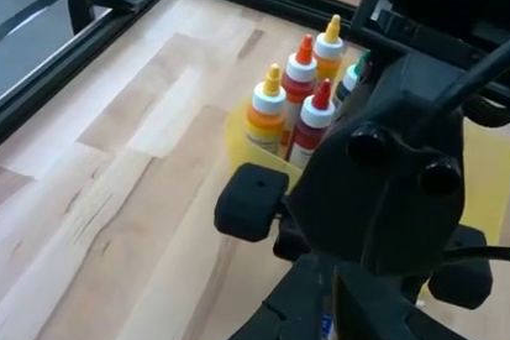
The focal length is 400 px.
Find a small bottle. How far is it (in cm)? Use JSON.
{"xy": [264, 109], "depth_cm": 33.7}
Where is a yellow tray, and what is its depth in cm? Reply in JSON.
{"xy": [490, 150], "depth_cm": 44.1}
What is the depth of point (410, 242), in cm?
15.3
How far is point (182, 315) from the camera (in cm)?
30.9
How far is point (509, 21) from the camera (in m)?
0.167
